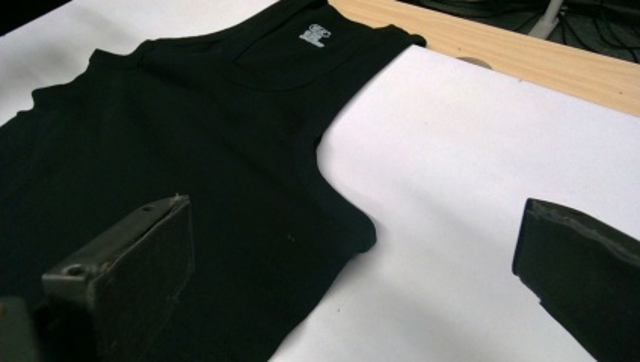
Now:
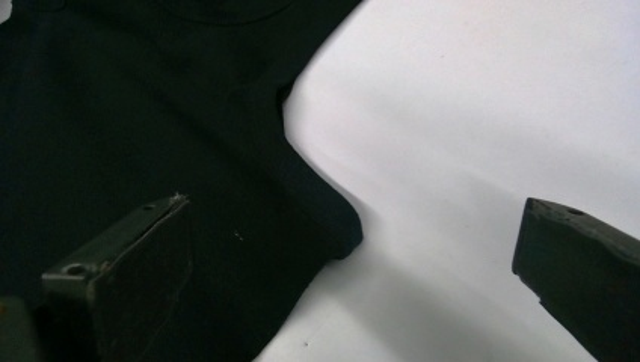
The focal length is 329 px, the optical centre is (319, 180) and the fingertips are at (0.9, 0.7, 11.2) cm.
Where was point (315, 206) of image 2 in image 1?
[344, 218]
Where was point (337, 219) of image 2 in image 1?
[359, 225]
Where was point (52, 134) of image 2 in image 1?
[134, 164]
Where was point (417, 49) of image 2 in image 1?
[409, 116]
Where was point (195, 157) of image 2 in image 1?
[252, 185]
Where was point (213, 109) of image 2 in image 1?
[265, 151]
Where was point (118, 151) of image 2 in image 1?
[190, 179]
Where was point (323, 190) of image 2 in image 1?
[349, 207]
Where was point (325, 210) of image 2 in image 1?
[351, 221]
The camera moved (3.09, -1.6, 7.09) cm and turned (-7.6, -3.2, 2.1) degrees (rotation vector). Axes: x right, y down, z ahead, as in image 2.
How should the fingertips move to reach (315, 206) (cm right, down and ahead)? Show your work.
In image 1: (344, 218)
Lens distortion: small
Without the rotation = (344, 218) rotated by (7.6, 3.2, -2.1) degrees = (363, 173)
Parallax in x = 363 − 315 = 48 px
Pixels from centre = 363 − 319 = 44 px
Depth = (focal length × move right − pixels from centre × move ahead) ÷ parallax = (329 × 3.09 − 44 × 7.09) ÷ 48 = (1016.61 − 311.96) ÷ 48 = 704.65 ÷ 48 = 14.7 cm
Right of the camera = (x − centre x) × depth ÷ focal length = (315 − 319) × 14.7 ÷ 329 = -0.2 cm
Down from the camera = (y − centre y) × depth ÷ focal length = (206 − 180) × 14.7 ÷ 329 = 1.2 cm
From the fingertips = (right, down, depth) − fingertips = (-0.2, 1.2, 14.7) − (0.9, 0.7, 11.2) = (-1.1, 0.5, 3.5) cm
Would the fingertips close on that exact spot? no
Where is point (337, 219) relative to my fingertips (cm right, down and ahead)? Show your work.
In image 1: (359, 225)
Lens distortion: small
Without the rotation = (359, 225) rotated by (7.6, 3.2, -2.1) degrees = (378, 179)
Parallax in x = 378 − 337 = 41 px
Pixels from centre = 378 − 319 = 59 px
Depth = (focal length × move right − pixels from centre × move ahead) ÷ parallax = (329 × 3.09 − 59 × 7.09) ÷ 41 = (1016.61 − 418.31) ÷ 41 = 598.3 ÷ 41 = 14.6 cm
Right of the camera = (x − centre x) × depth ÷ focal length = (337 − 319) × 14.6 ÷ 329 = 0.8 cm
Down from the camera = (y − centre y) × depth ÷ focal length = (219 − 180) × 14.6 ÷ 329 = 1.7 cm
From the fingertips = (right, down, depth) − fingertips = (0.8, 1.7, 14.6) − (0.9, 0.7, 11.2) = (-0.1, 1.0, 3.4) cm
Would the fingertips close on that exact spot? no
